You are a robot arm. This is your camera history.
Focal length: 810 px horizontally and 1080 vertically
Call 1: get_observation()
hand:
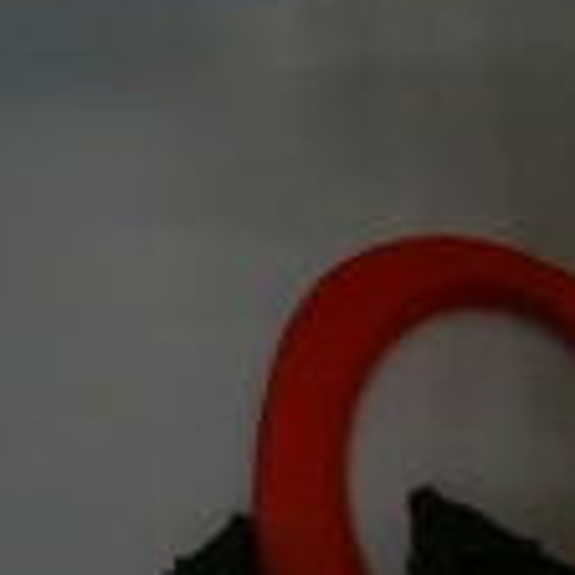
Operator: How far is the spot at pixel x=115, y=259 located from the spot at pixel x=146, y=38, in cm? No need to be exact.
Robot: Just about 4 cm.
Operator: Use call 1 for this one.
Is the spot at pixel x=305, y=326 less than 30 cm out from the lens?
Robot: yes
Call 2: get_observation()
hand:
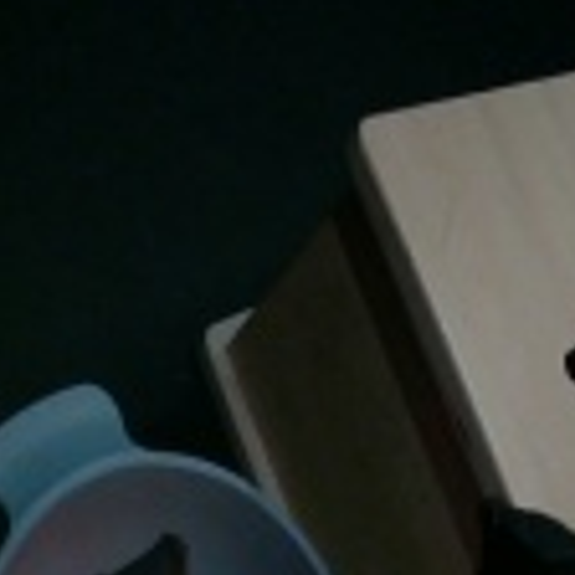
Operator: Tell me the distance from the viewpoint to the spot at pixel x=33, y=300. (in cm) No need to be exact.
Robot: 32 cm from the camera.
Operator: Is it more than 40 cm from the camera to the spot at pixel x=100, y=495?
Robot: no
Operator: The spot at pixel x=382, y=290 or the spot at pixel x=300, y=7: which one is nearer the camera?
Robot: The spot at pixel x=382, y=290 is nearer the lens.
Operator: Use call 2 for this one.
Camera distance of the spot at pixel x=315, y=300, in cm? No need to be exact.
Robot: Somewhere near 29 cm.
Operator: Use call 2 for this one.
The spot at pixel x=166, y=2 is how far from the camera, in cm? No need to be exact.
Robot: Close to 41 cm.
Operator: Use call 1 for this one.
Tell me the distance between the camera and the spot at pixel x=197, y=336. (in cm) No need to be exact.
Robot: 15 cm from the camera.
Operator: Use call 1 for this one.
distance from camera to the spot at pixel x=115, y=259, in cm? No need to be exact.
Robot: Approximately 16 cm.
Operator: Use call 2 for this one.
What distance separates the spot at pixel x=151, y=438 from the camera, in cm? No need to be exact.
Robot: That's 32 cm.
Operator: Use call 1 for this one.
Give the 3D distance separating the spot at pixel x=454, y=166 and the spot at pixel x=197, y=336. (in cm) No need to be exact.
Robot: My estimate is 6 cm.
